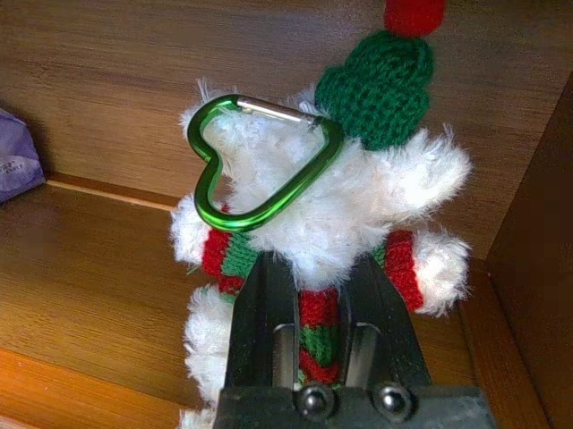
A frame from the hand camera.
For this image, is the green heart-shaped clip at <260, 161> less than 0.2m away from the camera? yes
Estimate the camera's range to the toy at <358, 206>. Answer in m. 0.087m
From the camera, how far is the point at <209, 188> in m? 0.089m
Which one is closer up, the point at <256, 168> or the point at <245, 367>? the point at <245, 367>
